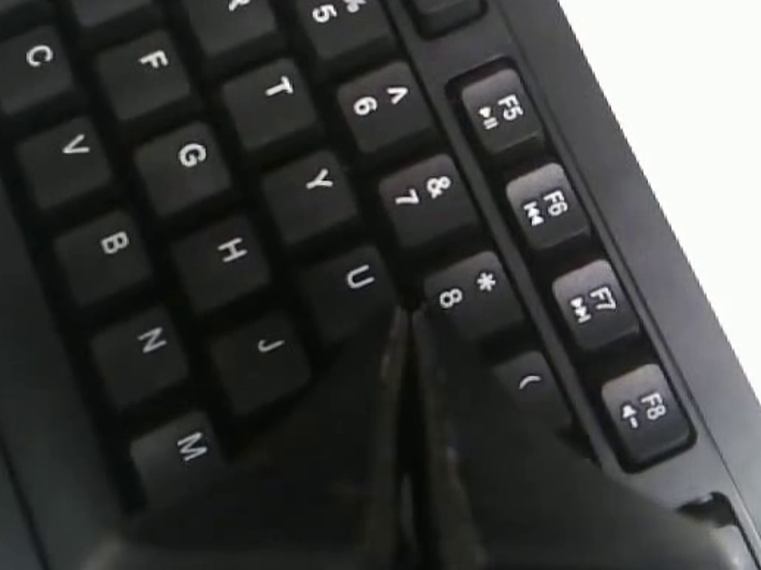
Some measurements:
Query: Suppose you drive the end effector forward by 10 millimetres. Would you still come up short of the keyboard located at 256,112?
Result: Yes
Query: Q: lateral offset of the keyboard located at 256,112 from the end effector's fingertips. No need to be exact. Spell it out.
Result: Twenty-seven millimetres to the left
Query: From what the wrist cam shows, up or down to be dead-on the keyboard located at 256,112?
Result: Up
